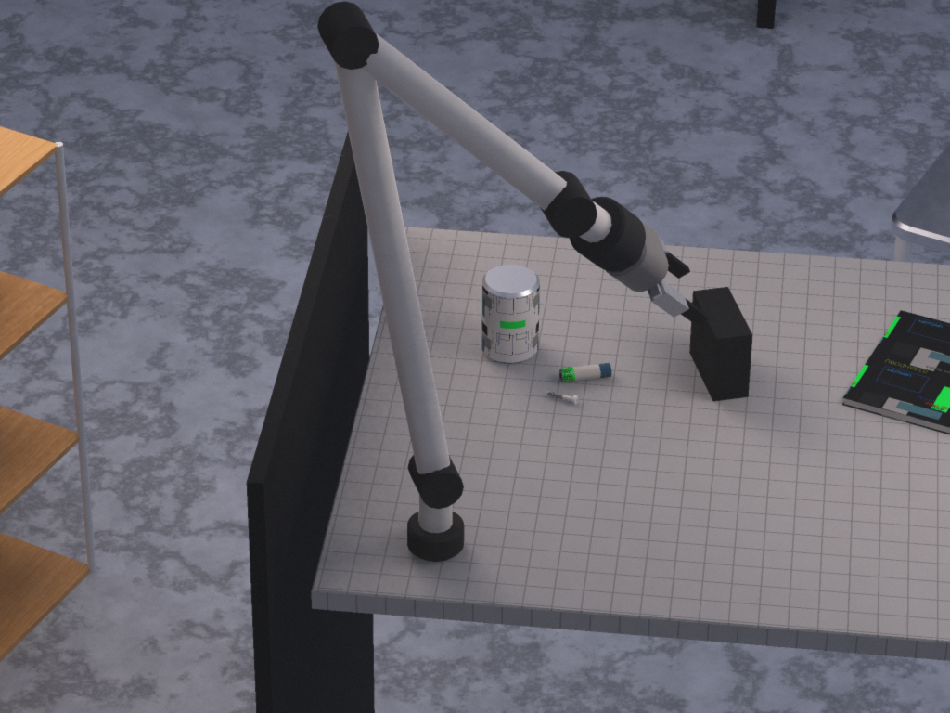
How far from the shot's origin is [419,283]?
169.20 inches

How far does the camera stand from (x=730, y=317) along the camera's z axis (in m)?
4.06

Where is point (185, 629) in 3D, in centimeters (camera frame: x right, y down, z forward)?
(-46.1, 43.5, 510.8)

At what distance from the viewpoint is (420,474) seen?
376.1 cm

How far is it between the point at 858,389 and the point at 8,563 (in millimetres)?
1715

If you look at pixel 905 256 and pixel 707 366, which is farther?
pixel 905 256

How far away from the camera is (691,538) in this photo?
3855 millimetres

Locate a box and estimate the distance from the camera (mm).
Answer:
(722, 344), 4034 mm

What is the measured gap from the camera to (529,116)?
6404mm

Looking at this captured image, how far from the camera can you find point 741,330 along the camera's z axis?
159.14 inches

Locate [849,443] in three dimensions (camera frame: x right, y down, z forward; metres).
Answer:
(0.468, 0.108, 4.014)

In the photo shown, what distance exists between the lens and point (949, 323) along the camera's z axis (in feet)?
13.81

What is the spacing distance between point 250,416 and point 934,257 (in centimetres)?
135.1

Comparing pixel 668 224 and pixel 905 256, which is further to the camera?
pixel 668 224

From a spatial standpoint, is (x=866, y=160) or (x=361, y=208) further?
(x=866, y=160)

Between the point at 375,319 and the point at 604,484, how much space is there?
192.1 centimetres

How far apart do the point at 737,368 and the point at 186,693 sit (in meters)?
1.31

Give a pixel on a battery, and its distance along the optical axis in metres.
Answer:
(585,372), 4.108 metres

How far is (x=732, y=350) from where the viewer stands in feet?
13.26
